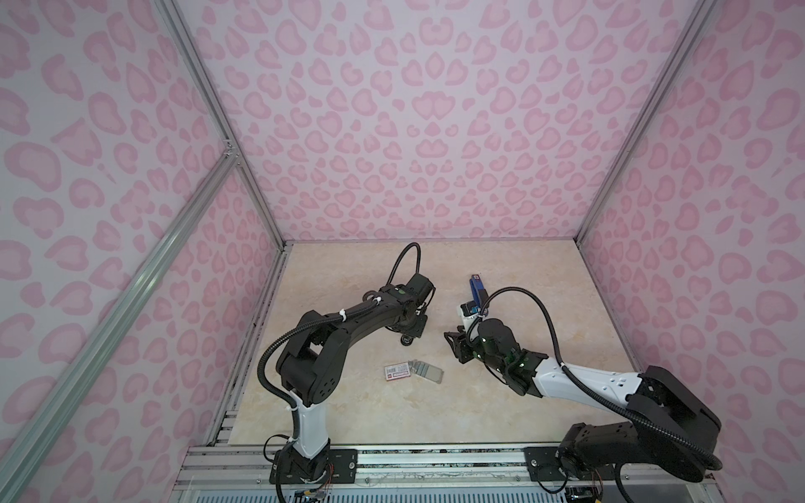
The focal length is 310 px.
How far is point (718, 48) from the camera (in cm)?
70.5
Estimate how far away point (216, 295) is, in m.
0.89
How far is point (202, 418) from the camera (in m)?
0.82
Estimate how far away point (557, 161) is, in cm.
102.1
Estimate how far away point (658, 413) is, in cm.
43.1
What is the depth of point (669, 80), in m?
0.80
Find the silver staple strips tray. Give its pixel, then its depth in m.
(426, 370), 0.900 m
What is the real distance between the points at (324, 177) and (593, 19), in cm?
83.7
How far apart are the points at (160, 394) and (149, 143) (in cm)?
54.8
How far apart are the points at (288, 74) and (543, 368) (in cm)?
93.0
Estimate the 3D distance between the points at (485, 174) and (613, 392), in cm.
76.3
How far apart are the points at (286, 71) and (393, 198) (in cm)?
47.2
